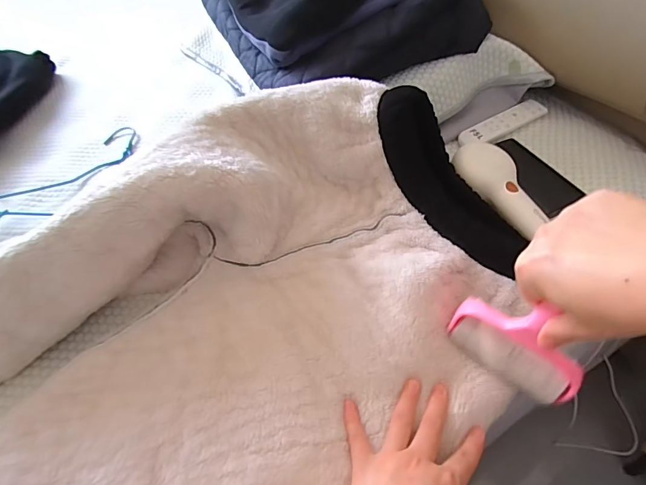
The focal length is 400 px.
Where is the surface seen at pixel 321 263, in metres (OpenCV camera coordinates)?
(-0.001, 0.023, 0.453)

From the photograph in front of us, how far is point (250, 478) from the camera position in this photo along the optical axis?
323mm

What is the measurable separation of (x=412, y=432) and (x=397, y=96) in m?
0.342

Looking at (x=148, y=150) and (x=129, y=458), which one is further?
(x=148, y=150)

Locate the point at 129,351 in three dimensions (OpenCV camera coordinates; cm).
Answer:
(-18.3, 10.3, 38.1)

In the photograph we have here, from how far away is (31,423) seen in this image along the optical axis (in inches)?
13.51

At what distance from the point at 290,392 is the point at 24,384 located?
0.275m

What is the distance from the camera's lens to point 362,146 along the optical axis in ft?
1.542

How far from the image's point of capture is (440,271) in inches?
16.35

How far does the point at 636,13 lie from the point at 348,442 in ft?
1.986

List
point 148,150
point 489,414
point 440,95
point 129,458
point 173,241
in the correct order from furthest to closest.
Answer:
point 440,95, point 173,241, point 148,150, point 489,414, point 129,458

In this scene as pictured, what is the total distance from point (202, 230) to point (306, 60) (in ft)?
0.878

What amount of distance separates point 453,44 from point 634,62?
228 mm

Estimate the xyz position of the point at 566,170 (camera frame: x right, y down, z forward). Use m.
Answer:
(0.332, -0.099, 0.550)

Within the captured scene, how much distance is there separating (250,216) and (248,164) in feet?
0.204

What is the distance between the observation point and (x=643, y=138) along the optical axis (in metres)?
0.586

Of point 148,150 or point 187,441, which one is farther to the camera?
point 148,150

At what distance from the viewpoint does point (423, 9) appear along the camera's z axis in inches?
20.30

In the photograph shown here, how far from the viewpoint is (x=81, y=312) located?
40.0cm

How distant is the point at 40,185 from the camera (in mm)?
634

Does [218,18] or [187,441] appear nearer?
[187,441]

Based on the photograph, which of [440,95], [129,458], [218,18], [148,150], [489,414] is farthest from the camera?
[218,18]

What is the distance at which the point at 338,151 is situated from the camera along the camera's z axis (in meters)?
0.479
